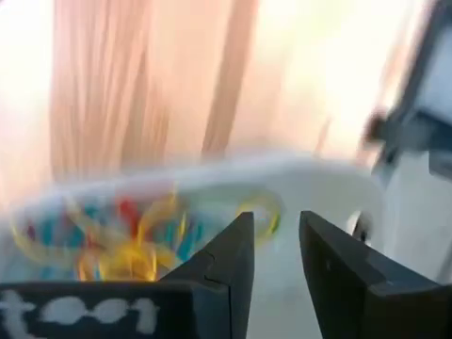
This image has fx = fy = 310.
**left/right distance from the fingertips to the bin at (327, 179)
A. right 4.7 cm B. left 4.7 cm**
A

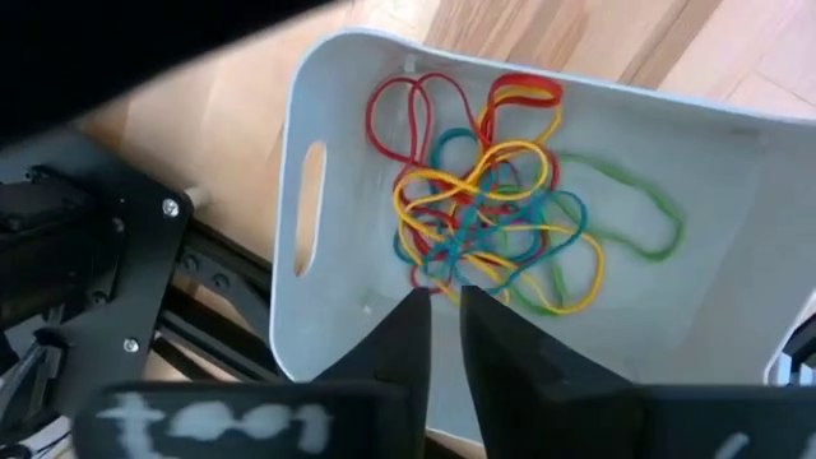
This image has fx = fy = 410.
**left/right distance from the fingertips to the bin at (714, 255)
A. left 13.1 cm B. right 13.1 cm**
B

